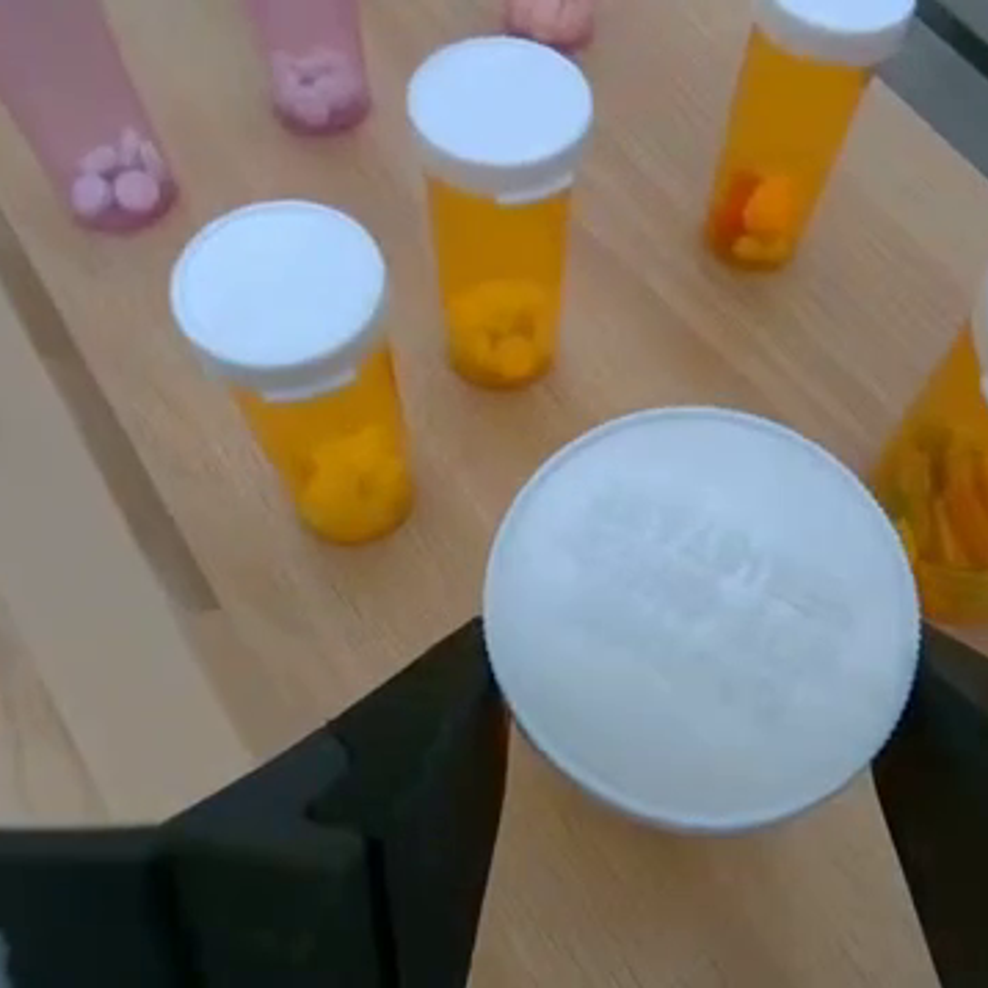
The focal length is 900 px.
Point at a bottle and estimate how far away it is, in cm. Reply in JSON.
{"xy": [280, 274], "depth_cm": 11.2}
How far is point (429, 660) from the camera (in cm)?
9.0
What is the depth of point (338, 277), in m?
0.112
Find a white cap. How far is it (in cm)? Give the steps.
Location: (702, 605)
Opposite edges: (518, 495), (884, 739)
Size in pixels = √((884 - 518)² + (739 - 495)²) = 440 px
Physical size ≈ 4.5 cm
Distance from the camera = focal length × physical size / size in pixels = 900 × 4.5 / 440 = 9.2 cm
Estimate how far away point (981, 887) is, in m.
0.076
